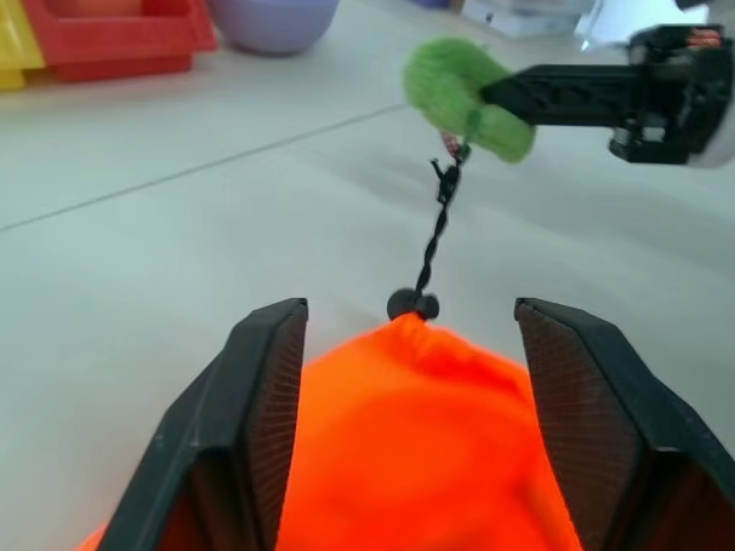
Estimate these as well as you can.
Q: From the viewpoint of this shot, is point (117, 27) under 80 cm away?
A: yes
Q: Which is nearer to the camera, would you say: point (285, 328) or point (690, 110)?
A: point (285, 328)
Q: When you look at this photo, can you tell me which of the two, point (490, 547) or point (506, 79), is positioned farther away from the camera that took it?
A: point (506, 79)
